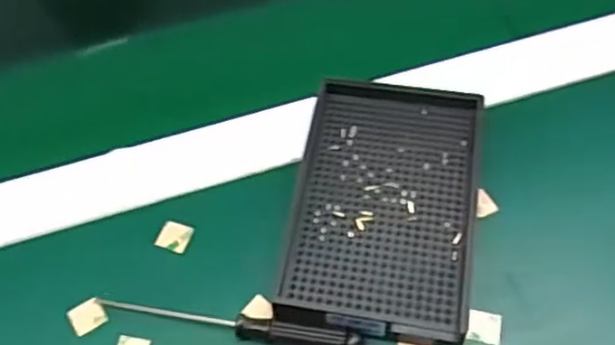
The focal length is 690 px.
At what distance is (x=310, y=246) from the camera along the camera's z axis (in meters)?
0.341

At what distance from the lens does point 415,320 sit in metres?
0.319

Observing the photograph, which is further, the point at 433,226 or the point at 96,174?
the point at 96,174

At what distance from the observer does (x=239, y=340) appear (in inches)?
12.90

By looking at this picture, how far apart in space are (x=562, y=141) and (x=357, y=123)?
11.3 centimetres

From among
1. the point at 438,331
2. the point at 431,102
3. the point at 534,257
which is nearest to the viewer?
the point at 438,331

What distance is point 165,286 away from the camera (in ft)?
1.140

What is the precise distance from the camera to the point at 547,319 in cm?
32.9

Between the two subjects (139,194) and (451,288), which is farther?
(139,194)

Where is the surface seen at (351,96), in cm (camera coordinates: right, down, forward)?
(2.4, -4.2, 38.6)

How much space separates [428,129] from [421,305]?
0.101 metres

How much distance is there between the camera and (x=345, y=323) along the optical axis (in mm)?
317

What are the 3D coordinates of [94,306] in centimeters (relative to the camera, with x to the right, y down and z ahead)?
(-10.6, 6.7, 34.3)

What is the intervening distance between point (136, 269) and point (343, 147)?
0.125 m

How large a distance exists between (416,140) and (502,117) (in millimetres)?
56

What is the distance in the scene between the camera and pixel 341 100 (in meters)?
0.385

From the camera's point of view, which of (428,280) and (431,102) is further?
(431,102)

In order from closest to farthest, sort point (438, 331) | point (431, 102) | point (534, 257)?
point (438, 331)
point (534, 257)
point (431, 102)

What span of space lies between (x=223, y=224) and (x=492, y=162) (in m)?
0.148

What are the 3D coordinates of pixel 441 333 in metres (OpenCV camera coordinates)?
(0.061, 0.073, 0.315)

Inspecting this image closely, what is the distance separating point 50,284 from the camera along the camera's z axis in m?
0.351

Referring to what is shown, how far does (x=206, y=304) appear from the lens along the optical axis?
0.340 m
